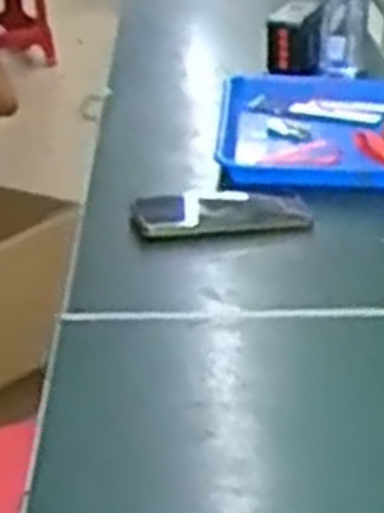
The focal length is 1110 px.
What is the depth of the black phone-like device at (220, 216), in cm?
110.2
